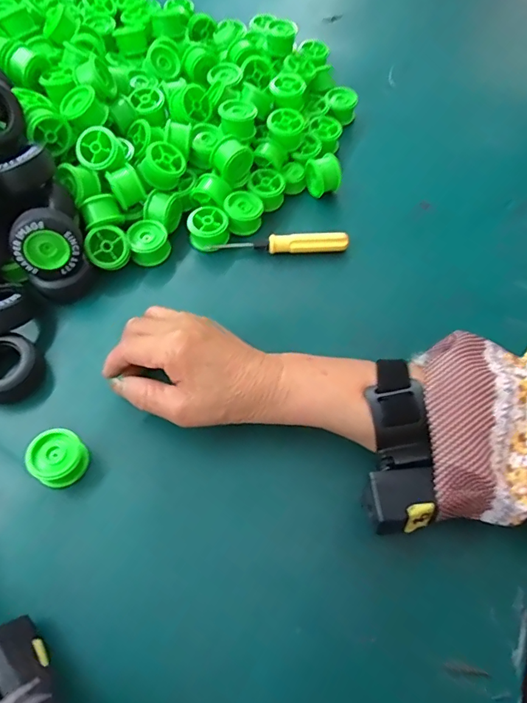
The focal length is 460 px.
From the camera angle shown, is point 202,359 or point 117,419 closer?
point 202,359

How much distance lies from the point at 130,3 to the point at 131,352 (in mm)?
430

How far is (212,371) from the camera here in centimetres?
29.1

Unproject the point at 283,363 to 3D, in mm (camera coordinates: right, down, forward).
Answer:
(14, 8, 309)

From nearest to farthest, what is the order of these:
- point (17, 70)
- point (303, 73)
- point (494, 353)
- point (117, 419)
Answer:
point (494, 353), point (117, 419), point (17, 70), point (303, 73)

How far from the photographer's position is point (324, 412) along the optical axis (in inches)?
11.73

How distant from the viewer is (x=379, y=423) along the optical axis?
11.24 inches

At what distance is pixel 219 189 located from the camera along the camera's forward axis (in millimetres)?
401

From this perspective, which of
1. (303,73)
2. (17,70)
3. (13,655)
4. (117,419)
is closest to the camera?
(13,655)

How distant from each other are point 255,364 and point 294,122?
0.247 meters

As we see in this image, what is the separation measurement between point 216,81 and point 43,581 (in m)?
0.433

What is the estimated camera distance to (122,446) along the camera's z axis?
341 mm

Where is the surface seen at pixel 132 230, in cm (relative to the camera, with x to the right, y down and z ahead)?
(-11.0, -10.1, 38.8)

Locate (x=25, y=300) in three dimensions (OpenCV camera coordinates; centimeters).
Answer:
(-18.6, -4.0, 36.1)

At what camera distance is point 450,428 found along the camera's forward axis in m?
0.271

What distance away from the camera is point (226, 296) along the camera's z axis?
39.4 centimetres

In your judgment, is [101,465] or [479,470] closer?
[479,470]

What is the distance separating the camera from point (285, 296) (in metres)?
0.411

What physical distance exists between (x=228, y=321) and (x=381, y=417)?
0.538 feet

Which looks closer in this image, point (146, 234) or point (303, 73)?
point (146, 234)

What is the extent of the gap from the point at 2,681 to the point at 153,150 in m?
0.364

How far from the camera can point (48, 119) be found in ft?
1.173

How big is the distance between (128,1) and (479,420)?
0.550 m
